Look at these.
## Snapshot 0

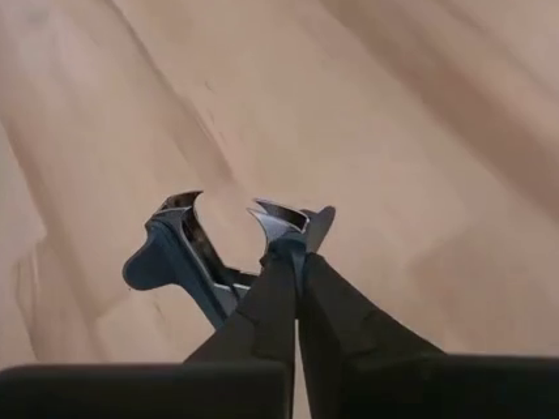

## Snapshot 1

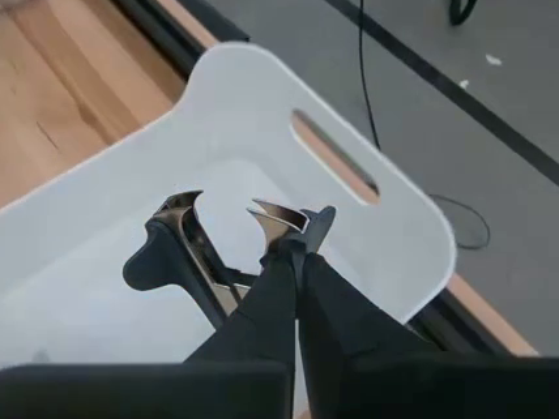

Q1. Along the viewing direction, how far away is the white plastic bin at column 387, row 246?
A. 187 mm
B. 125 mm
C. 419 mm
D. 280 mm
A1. A

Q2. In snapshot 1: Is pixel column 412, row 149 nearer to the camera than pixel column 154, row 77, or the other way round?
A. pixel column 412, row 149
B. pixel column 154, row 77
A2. B

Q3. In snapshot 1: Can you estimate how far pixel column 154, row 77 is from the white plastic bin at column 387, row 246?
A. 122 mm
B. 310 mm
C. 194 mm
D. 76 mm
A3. C

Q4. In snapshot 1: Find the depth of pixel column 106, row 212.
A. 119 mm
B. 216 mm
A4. B

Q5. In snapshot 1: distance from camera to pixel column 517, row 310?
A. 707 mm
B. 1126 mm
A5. B

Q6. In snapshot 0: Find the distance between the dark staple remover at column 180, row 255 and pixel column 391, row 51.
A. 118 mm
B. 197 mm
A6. B

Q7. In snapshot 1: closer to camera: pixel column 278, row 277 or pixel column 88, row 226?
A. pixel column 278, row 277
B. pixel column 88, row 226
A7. A

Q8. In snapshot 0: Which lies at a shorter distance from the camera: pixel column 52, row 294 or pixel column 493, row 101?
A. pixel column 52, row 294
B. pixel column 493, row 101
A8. B

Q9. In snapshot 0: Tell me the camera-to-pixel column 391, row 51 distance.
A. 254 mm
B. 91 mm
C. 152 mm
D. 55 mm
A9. A

